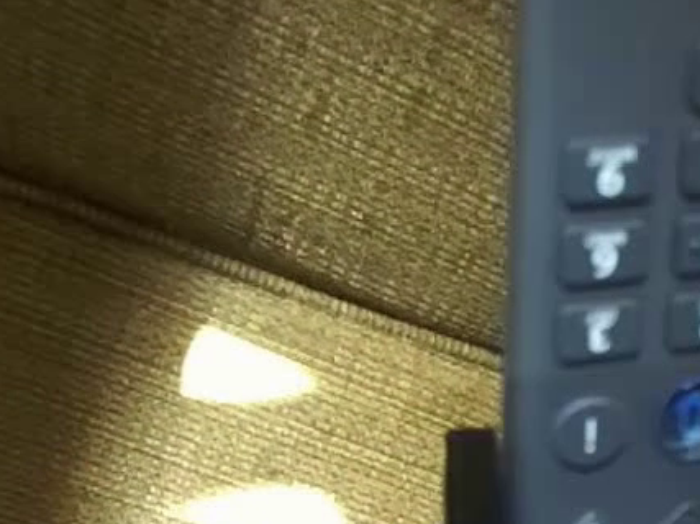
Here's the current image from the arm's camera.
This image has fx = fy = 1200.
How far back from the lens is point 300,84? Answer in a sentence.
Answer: It's 40.4cm away.
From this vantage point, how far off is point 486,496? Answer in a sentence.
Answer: It's about 14.1cm away.
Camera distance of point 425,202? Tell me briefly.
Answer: Estimated at 42.4cm.
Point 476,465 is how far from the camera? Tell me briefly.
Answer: About 14.8cm.
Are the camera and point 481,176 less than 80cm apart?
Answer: Yes
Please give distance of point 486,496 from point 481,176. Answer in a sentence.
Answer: I get 28.6cm.
